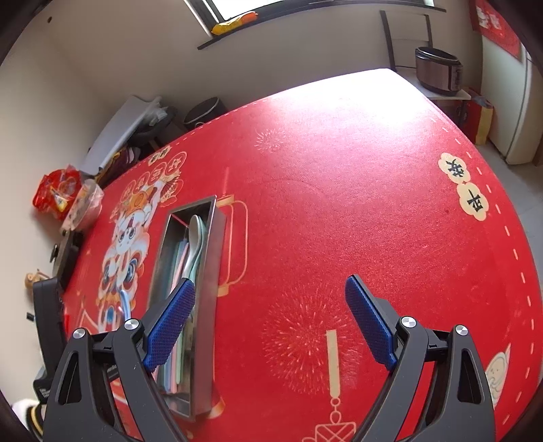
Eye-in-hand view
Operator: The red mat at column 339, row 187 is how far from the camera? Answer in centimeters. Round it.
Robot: 25
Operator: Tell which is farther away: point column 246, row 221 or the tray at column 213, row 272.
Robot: point column 246, row 221
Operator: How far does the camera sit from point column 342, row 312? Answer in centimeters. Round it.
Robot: 18
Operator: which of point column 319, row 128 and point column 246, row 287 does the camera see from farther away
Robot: point column 319, row 128
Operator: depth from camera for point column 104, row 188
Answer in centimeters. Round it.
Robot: 79
